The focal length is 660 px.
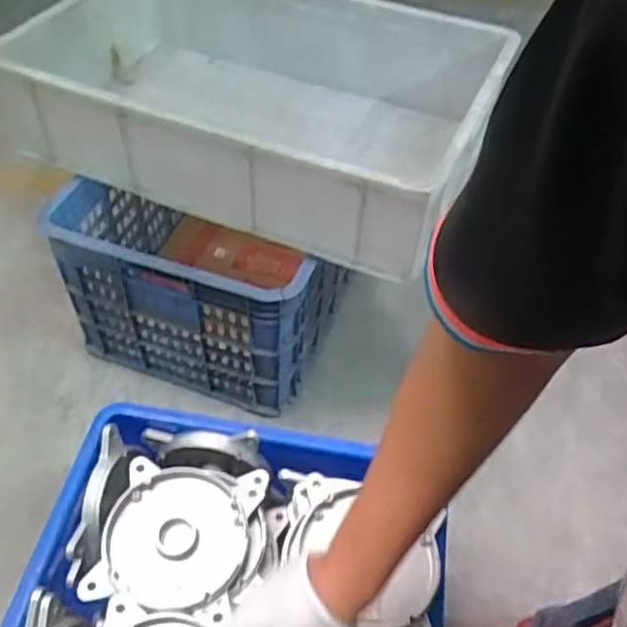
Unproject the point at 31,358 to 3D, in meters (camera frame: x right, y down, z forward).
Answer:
(-0.533, 0.084, 1.229)

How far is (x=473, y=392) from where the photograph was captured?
438 millimetres

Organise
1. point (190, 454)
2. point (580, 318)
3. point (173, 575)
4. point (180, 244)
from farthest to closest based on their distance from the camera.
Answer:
1. point (180, 244)
2. point (190, 454)
3. point (173, 575)
4. point (580, 318)

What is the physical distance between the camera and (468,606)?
97.0 cm

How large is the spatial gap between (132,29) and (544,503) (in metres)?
1.183

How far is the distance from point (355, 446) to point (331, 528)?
0.119m

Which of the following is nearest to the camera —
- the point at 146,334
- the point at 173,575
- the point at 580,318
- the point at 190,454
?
the point at 580,318

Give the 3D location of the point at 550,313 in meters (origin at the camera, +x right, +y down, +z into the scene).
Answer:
(0.117, 0.000, 0.325)

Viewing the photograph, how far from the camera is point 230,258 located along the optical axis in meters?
1.461

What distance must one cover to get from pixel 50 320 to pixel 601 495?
1.033 meters

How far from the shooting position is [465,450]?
1.464ft

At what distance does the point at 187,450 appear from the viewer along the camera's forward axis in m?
0.792

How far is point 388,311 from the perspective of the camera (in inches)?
52.26

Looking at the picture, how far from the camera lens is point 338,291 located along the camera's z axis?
128.6 centimetres

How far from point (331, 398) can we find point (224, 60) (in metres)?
0.752

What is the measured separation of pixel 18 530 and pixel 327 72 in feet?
3.126

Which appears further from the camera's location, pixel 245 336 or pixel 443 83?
pixel 443 83

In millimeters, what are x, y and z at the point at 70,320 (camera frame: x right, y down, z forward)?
(-486, 13, 1298)

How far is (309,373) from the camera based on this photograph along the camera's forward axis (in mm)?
1214

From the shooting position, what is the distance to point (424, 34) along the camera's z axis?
3.702ft

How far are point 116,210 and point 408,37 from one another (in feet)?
2.044

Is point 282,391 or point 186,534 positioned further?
point 282,391

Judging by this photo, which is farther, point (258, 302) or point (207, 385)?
point (207, 385)
